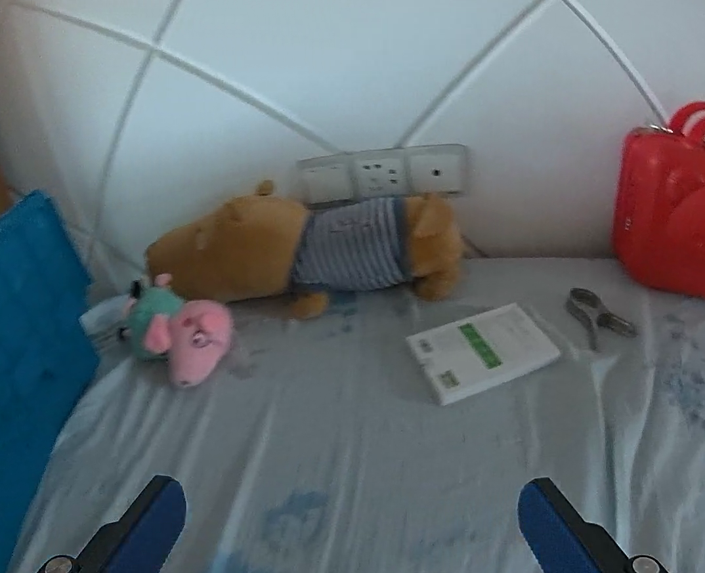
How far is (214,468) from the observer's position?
1.247 ft

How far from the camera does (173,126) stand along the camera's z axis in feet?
1.95

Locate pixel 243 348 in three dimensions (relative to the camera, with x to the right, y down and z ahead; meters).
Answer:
(-0.149, 0.083, 0.536)

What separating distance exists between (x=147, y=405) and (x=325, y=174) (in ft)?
1.40

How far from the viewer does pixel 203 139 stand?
0.61 metres

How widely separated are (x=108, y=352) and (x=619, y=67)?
0.94 meters

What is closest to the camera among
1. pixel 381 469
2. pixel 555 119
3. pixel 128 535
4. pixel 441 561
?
pixel 128 535

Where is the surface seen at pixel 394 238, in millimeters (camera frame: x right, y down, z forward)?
(54, -62, 518)

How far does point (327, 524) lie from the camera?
31.4 centimetres

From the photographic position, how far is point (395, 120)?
569 millimetres

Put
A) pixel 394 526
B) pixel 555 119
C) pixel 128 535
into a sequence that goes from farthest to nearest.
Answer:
1. pixel 555 119
2. pixel 394 526
3. pixel 128 535

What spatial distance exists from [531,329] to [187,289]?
0.48 meters

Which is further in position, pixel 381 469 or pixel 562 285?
pixel 562 285

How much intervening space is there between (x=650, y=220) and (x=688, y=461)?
1.040ft

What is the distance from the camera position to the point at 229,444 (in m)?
0.41

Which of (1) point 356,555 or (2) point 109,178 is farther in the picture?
(2) point 109,178

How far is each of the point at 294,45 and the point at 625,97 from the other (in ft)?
1.63

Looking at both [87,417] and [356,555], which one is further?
[87,417]

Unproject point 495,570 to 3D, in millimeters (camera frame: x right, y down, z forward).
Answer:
(117, 222, 250)

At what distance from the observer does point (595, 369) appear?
40.0 centimetres

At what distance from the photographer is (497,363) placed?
1.391 feet

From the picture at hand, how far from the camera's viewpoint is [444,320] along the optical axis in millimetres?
515

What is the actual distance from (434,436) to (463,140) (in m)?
0.43
